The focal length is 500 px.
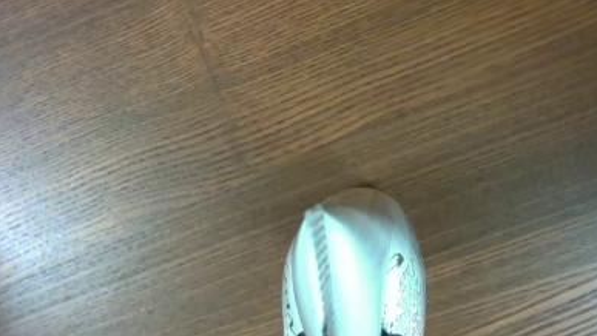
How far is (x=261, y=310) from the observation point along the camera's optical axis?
267mm

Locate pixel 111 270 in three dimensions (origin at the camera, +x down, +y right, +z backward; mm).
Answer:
(54, -97, -277)

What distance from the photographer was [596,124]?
23.8 cm

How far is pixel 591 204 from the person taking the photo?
240mm

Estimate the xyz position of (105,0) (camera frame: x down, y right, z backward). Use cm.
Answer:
(-8.6, -9.7, -27.0)

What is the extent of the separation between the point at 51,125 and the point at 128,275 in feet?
0.29

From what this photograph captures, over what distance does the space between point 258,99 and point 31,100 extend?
118mm

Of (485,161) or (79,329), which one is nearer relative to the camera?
(485,161)

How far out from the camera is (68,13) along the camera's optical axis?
273 mm

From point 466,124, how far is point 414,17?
60 mm

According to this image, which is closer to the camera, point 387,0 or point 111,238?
point 387,0

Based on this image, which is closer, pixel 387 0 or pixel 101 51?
pixel 387 0

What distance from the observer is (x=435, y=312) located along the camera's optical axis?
254 millimetres

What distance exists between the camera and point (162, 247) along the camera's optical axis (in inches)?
10.73

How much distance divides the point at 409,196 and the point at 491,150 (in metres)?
0.05

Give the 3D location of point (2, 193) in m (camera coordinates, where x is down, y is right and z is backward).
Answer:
(0.013, -0.154, -0.283)

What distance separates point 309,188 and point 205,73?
7.9cm

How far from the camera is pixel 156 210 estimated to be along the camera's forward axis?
0.892ft

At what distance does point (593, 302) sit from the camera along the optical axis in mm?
242

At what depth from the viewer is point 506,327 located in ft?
0.82

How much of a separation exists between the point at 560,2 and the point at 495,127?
7.1cm
